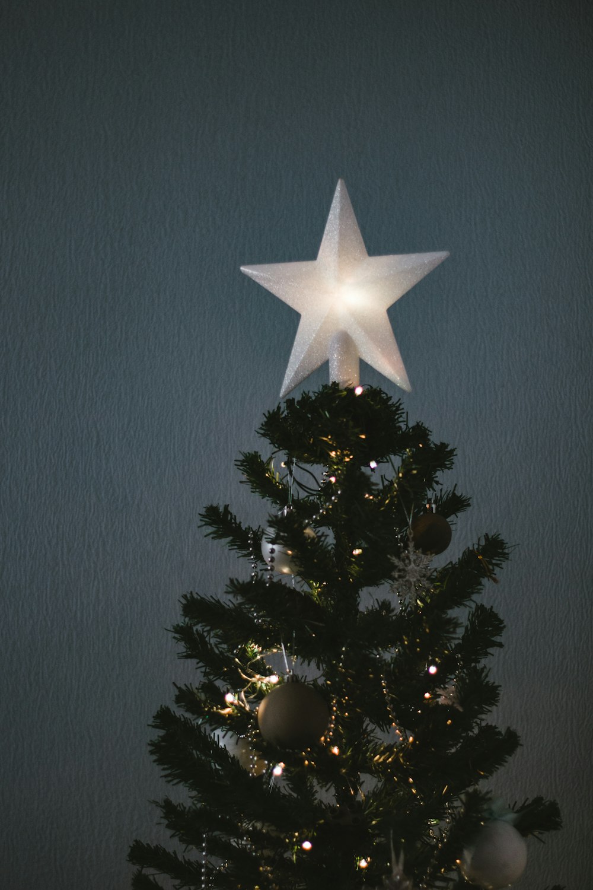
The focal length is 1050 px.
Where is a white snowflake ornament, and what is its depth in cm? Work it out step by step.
Position in the image: (411, 571)
Endpoints: (408, 598), (411, 530)
Span in the image = √((411 − 408)² + (598 − 530)²) = 68 px
Real span ≈ 5.7 cm
Depth = focal length × real span / span in the image = 1050 × 5.7 / 68 = 88.0 cm
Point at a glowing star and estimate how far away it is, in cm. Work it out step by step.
Position in the image: (344, 302)
Endpoints: (335, 380), (342, 181)
Span in the image = √((342 − 335)² + (380 − 181)²) = 199 px
Real span ≈ 19.4 cm
Depth = focal length × real span / span in the image = 1050 × 19.4 / 199 = 102.4 cm
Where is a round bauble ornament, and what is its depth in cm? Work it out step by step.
Position in the image: (293, 715)
Endpoints: (258, 718), (328, 713)
Span in the image = √((328 − 258)² + (718 − 713)²) = 70 px
Real span ≈ 5.5 cm
Depth = focal length × real span / span in the image = 1050 × 5.5 / 70 = 82.5 cm
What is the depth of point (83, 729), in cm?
132.4
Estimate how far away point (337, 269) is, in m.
1.006
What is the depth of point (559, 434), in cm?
139.0
